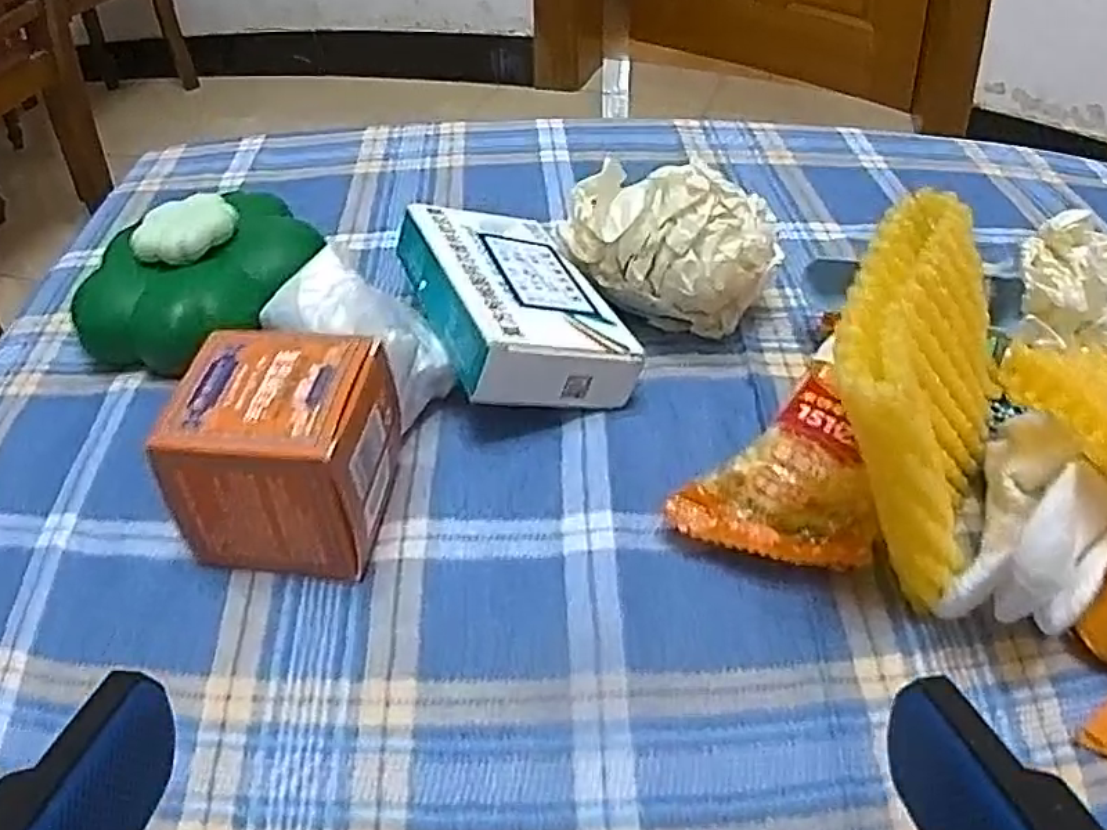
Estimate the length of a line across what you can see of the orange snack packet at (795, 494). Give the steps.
Actual size: about 4.1 cm
Endpoints: (750, 446), (862, 565)
Size in the image = sqrt((862 - 750)^2 + (565 - 446)^2) = 163 px
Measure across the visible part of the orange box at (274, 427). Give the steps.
Actual size: about 5.9 cm
Endpoints: (259, 569), (285, 334)
Size in the image = sqrt((285 - 259)^2 + (569 - 334)^2) = 236 px
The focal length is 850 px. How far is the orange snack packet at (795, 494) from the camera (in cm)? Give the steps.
Distance = focal length * actual size / size in the image = 850 * 4.1 / 163 = 21.4 cm
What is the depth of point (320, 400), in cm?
18.7
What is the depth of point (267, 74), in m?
2.035
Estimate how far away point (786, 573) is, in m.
0.203
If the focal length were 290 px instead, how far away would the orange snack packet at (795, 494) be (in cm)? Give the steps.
Distance = focal length * actual size / size in the image = 290 * 4.1 / 163 = 7.3 cm
